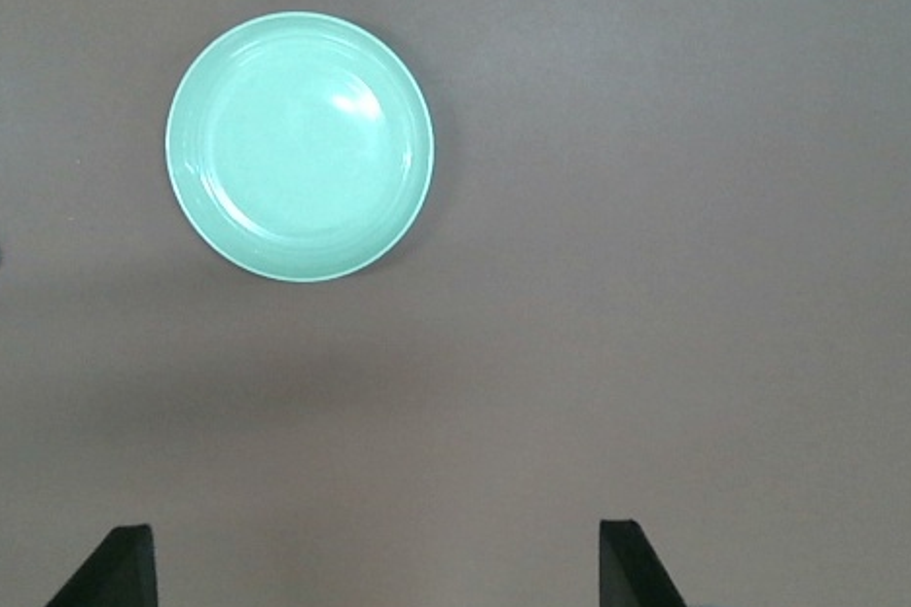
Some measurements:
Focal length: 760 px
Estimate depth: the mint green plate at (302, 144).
22.8 inches
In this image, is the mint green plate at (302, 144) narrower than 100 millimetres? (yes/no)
no
